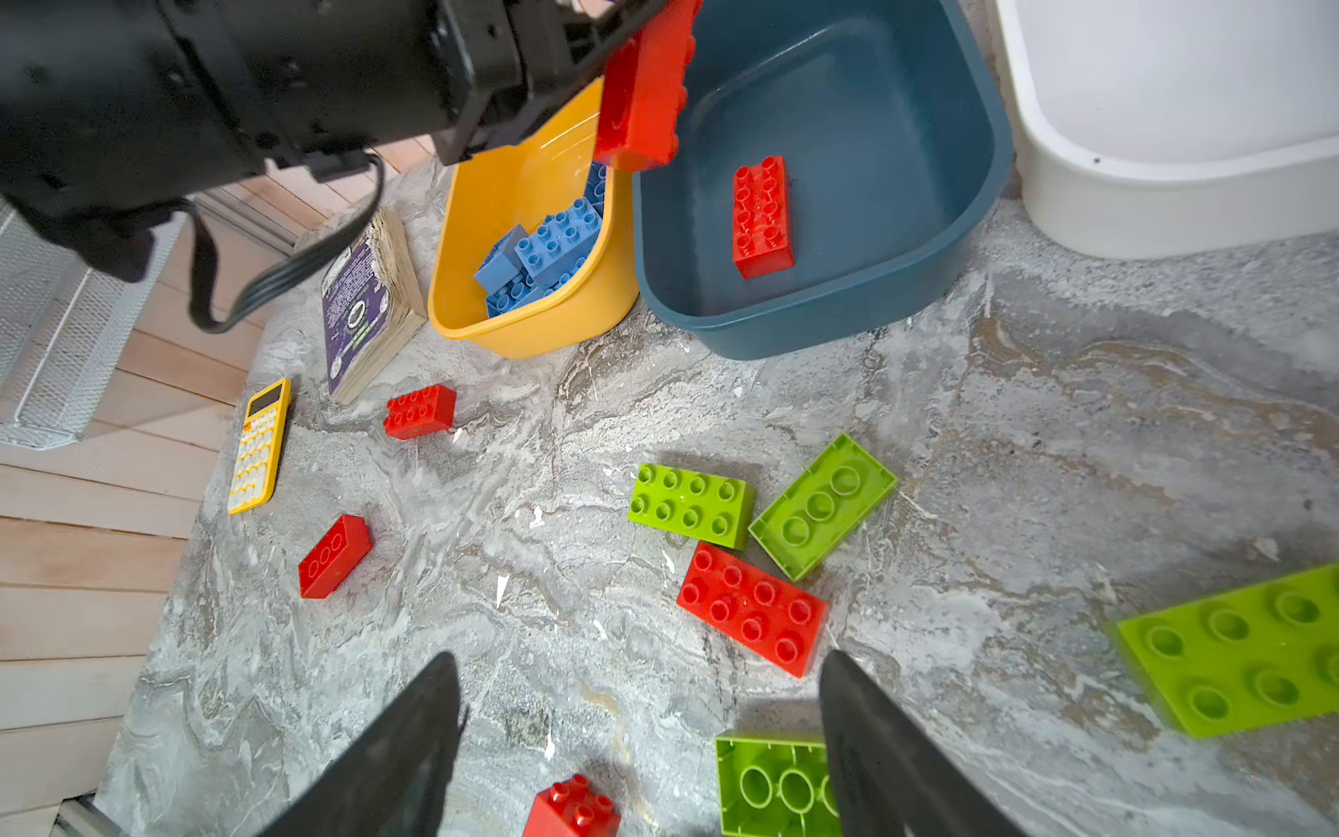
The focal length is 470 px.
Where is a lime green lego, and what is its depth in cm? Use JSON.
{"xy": [834, 495], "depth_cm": 21.8}
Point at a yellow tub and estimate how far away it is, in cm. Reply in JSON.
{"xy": [523, 181], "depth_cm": 44.8}
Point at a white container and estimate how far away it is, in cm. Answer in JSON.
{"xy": [1174, 102], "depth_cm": 20.7}
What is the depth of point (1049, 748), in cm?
16.6
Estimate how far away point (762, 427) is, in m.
0.258
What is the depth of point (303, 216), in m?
0.752
